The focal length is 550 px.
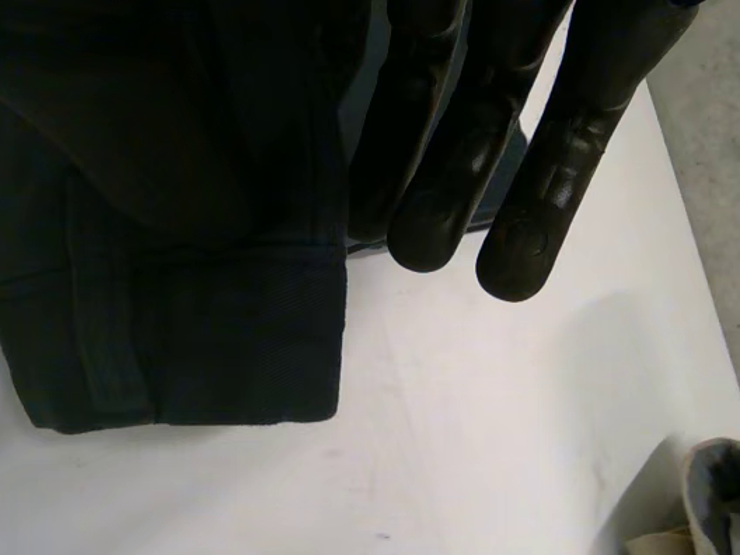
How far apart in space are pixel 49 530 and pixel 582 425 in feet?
1.034

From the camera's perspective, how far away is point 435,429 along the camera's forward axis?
26.5cm

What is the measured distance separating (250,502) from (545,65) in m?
0.405

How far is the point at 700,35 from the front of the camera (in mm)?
622

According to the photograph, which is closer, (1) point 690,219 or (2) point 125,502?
(2) point 125,502

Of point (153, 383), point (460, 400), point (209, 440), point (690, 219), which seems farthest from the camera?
point (690, 219)

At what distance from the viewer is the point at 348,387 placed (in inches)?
9.19

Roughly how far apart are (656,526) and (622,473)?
0.197 feet

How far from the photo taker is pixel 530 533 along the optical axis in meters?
0.299

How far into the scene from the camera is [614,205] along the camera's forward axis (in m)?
0.490

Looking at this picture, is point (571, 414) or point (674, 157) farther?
point (674, 157)

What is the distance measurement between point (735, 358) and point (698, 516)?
1.271 feet

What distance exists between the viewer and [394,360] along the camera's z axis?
0.256m

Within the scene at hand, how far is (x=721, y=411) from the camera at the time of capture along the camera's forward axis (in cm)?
57.5

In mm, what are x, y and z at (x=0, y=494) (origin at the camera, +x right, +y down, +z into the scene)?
(-98, 58, 140)

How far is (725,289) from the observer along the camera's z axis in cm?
64.3

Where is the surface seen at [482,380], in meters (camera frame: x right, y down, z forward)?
(0.060, 0.056, 0.300)

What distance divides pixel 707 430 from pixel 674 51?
418mm

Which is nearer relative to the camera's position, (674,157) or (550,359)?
(550,359)

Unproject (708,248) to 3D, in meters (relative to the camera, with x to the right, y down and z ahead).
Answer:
(0.388, -0.033, 0.648)

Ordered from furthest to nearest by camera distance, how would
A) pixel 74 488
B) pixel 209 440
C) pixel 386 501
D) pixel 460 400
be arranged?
pixel 460 400 → pixel 386 501 → pixel 209 440 → pixel 74 488

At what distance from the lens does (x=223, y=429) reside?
19.0cm

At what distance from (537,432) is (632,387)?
0.149 metres
